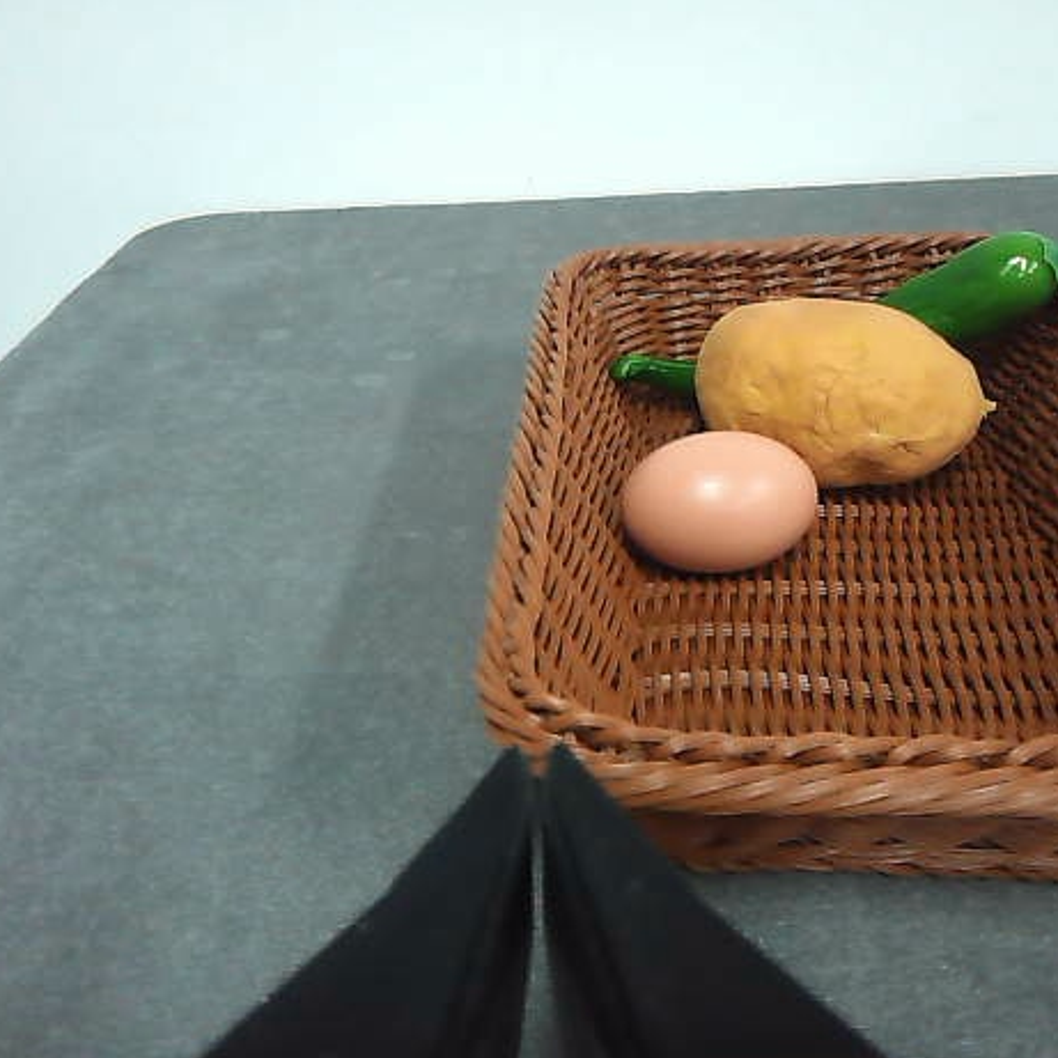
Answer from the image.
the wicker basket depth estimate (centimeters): 19
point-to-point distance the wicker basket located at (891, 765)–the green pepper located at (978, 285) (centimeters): 23
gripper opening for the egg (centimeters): 6
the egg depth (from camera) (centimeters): 30
